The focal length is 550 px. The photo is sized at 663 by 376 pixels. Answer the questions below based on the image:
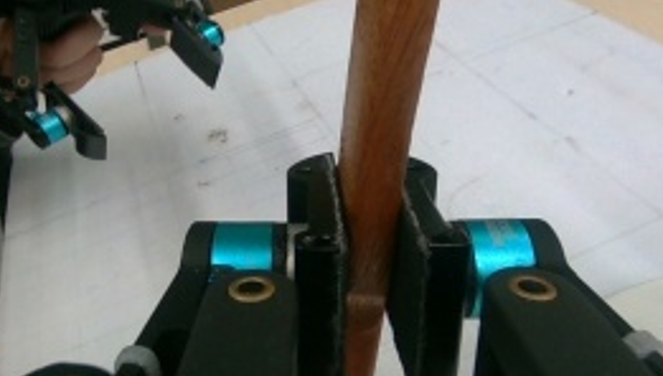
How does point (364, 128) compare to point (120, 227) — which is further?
point (120, 227)

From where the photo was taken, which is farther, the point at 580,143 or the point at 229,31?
the point at 229,31

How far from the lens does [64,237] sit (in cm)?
37.3

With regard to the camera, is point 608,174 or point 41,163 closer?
point 608,174

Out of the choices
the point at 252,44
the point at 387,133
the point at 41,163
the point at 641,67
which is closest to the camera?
the point at 387,133

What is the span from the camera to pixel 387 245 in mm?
92

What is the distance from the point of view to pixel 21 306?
0.33m

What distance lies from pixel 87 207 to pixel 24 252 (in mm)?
52

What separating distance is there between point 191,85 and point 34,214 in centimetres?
17.9

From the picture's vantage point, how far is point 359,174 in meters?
0.09

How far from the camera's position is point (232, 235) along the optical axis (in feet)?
0.29

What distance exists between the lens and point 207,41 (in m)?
0.30

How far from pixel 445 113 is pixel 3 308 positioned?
1.066 ft

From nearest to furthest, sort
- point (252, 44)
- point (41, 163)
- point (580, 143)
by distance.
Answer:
point (580, 143) → point (41, 163) → point (252, 44)

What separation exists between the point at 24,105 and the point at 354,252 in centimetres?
22.9

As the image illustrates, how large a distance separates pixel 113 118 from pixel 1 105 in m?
0.23

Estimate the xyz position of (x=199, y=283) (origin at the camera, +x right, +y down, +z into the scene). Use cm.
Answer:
(-1.9, 1.4, 8.0)

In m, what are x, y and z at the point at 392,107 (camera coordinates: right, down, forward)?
(0.009, -0.012, 0.080)

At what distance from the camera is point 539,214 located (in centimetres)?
32.5

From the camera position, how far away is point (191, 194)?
38.6 centimetres

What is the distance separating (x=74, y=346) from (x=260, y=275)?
0.917ft

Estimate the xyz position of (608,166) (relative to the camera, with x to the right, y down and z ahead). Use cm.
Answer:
(16.8, -1.3, 34.4)

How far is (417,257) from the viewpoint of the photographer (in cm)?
8.1
